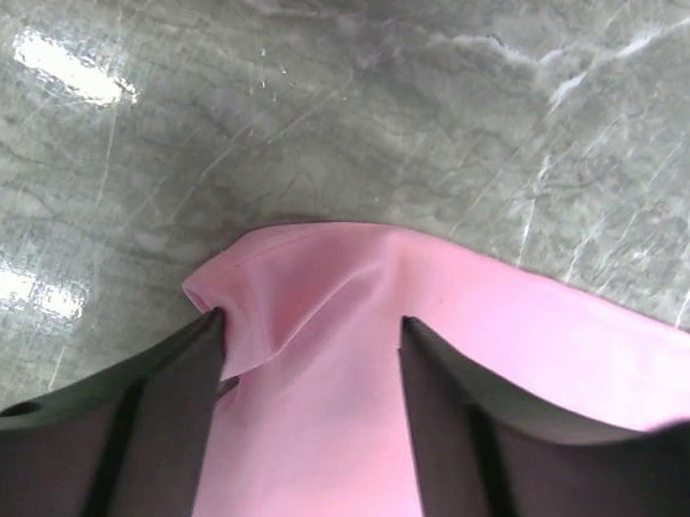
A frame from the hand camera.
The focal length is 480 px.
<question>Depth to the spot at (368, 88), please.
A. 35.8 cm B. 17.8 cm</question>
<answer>B</answer>
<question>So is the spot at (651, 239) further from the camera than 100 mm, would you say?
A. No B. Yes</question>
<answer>B</answer>
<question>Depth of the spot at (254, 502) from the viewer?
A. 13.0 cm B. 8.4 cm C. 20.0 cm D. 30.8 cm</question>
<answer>C</answer>
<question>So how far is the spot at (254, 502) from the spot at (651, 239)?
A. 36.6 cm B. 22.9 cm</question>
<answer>B</answer>
